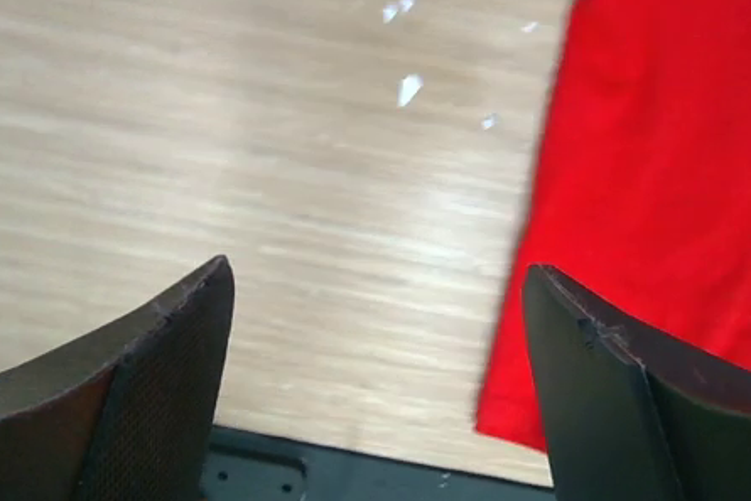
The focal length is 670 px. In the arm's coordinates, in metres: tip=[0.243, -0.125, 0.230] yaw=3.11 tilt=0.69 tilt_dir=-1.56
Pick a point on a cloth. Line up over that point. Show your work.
Cloth: at (740, 130)
Going straight down, the gripper lands at: (400, 155)
Gap right in the picture ≈ 0.182 m
Gap up in the picture ≈ 0.016 m
Picture right, in the arm's axes = (cos(yaw), sin(yaw)) = (cos(3.11), sin(3.11)) = (-1.000, 0.032)
Picture up, in the arm's axes = (-sin(yaw), cos(yaw)) = (-0.032, -1.000)
Move = gap right · picture right + gap up · picture up = 0.182 · (-1.000, 0.032) + 0.016 · (-0.032, -1.000) = (-0.183, -0.010) m
Goal = tip + move = (0.243, -0.125) + (-0.183, -0.010) = (0.060, -0.135) m
Distance to move = √((-0.183)² + (-0.010)²) = 0.183 m
Already lined up (within 0.02 m)? 0.183 ≥ 0.02, so no
